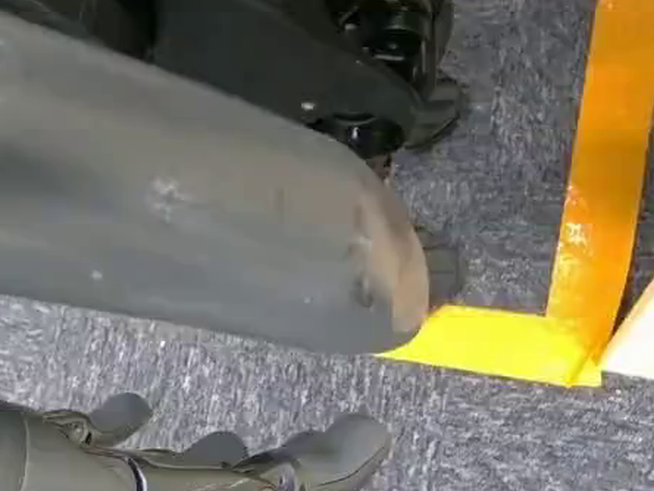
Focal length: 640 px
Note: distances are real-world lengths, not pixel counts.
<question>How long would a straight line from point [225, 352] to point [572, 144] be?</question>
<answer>44.2 cm</answer>
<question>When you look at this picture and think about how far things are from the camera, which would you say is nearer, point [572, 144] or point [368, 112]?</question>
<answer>Point [368, 112]</answer>
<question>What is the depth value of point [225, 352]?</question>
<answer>75.7 cm</answer>
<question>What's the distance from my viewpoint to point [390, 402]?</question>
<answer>69.1 cm</answer>
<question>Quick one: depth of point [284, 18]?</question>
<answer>23.2 cm</answer>
